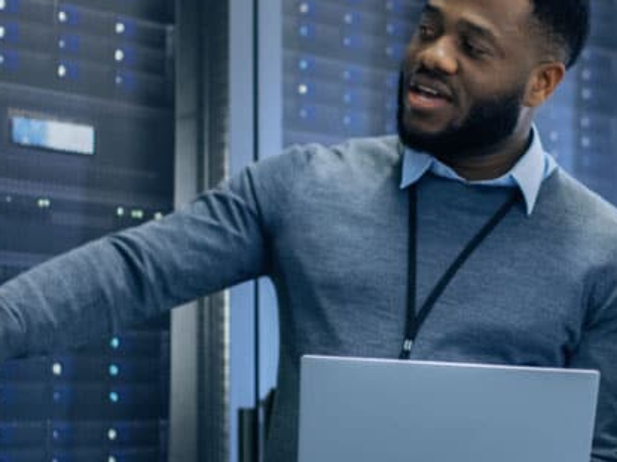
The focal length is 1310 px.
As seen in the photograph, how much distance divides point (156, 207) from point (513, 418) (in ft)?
3.34

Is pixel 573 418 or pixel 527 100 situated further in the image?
pixel 527 100

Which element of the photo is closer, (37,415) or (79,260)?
(79,260)

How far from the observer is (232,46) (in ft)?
7.68

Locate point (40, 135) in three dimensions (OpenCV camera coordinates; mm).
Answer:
(-438, -156, 2182)

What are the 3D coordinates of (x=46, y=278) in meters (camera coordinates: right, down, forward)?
(-0.33, 0.06, 1.65)

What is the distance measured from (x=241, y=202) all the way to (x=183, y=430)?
0.65 metres

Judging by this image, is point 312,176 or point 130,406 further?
point 130,406

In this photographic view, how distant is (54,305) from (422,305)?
0.47 metres

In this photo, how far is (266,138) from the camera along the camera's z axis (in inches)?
93.4

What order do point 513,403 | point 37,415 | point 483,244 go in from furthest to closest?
point 37,415, point 483,244, point 513,403

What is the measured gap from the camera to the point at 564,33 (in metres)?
1.93

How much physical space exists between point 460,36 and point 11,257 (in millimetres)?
812

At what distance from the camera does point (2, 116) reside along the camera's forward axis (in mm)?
2119

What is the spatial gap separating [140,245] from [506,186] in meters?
0.51

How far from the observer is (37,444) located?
84.9 inches

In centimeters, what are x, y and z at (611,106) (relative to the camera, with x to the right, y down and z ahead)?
(80, -33, 341)

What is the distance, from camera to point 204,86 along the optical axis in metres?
2.36

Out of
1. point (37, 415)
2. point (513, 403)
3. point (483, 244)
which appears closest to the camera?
point (513, 403)

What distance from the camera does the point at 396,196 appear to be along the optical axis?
1.80 meters

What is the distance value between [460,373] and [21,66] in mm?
1033

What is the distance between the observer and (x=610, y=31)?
3426 millimetres

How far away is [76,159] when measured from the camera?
224 centimetres
